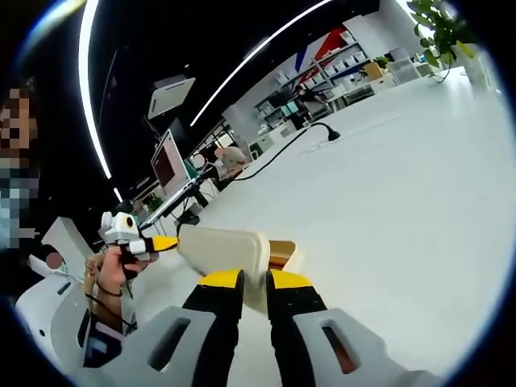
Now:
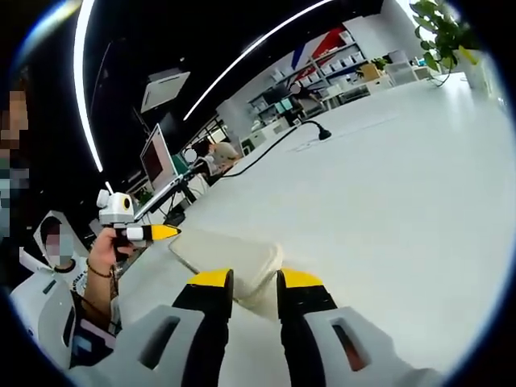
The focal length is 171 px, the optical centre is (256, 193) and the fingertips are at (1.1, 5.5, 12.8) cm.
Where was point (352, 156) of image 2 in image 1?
[361, 154]
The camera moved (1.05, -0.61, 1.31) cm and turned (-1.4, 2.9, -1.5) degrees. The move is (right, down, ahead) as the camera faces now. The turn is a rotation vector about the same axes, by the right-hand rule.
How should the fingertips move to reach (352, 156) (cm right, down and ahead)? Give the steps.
Same point in image 1: (361, 154)
Lens distortion: too large to triangulate
Estimated depth ~ 24.6 cm
Right of the camera ~ 16.1 cm
Down from the camera ~ -6.2 cm
Offset = (right, down, depth) - fingertips = (16.1, -6.2, 24.6) - (1.1, 5.5, 12.8) = (15.0, -11.7, 11.8) cm
Would closing now pinch that exact spot? no
